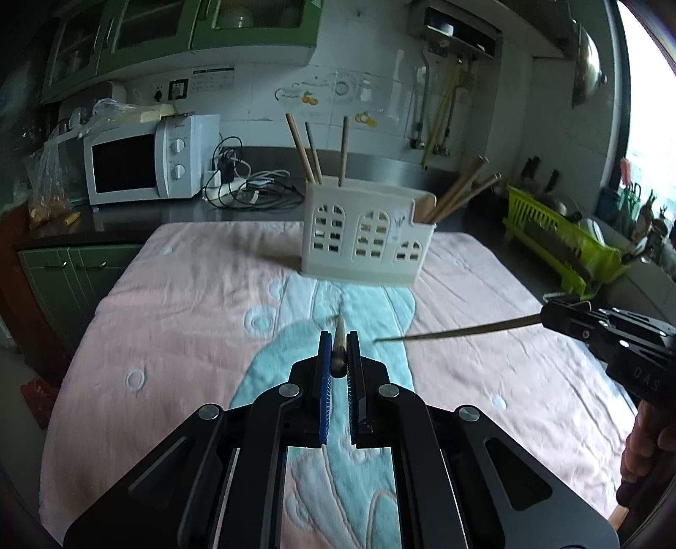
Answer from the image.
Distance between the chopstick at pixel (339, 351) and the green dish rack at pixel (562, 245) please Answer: 30.6 in
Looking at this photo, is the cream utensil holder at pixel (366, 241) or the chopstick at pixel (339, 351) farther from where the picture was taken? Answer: the cream utensil holder
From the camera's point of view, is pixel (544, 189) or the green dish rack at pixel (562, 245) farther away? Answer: pixel (544, 189)
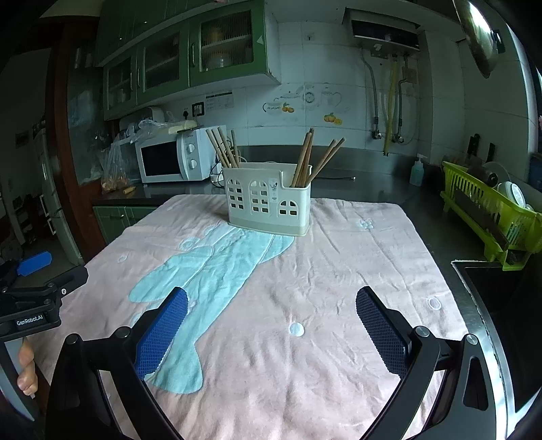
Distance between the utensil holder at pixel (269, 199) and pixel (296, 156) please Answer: 30.0 in
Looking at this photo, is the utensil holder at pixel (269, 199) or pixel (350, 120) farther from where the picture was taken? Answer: pixel (350, 120)
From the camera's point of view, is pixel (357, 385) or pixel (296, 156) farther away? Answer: pixel (296, 156)
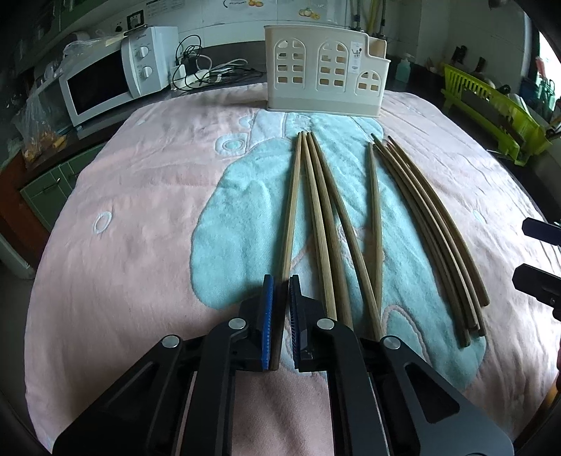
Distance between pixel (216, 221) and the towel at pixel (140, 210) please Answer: 3.2 in
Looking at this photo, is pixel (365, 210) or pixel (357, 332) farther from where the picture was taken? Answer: pixel (365, 210)
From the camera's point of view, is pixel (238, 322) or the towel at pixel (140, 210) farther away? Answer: the towel at pixel (140, 210)
